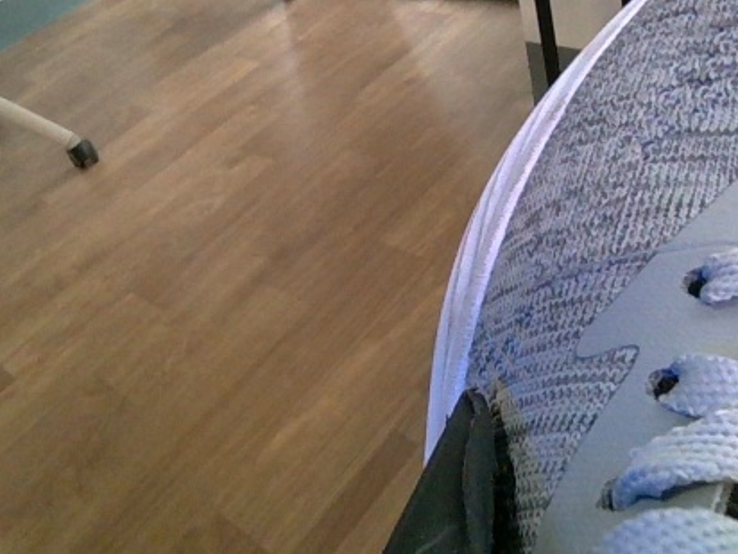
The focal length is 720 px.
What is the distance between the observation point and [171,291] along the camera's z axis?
3.585 ft

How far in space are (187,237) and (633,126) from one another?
113.0 cm

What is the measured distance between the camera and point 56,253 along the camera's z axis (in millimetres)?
1270

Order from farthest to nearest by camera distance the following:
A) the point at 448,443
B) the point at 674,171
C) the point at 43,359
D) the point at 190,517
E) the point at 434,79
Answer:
the point at 434,79
the point at 43,359
the point at 190,517
the point at 674,171
the point at 448,443

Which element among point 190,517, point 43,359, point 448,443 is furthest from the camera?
point 43,359

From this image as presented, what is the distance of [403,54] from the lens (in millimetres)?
1440

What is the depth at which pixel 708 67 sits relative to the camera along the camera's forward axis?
0.114 metres

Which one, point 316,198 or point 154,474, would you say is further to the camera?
point 316,198

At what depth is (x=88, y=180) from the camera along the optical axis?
142.6 centimetres

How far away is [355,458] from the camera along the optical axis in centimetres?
78.0

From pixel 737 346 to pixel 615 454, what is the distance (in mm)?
18

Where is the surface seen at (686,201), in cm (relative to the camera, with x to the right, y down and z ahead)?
(4.7, -1.1, 10.1)

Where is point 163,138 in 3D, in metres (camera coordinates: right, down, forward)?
(-0.408, -0.277, 1.465)

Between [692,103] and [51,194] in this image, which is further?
[51,194]

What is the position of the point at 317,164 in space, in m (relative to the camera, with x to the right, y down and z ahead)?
(-0.086, -0.194, 1.237)

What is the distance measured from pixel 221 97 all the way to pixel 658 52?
4.899ft

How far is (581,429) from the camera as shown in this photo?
0.079 metres

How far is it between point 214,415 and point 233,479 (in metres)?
0.106

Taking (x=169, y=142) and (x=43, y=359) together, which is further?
(x=169, y=142)

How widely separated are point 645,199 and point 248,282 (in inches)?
38.56

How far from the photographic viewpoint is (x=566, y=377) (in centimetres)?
8.5

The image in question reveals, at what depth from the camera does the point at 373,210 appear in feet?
3.593

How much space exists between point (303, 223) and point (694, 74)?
102.1 centimetres
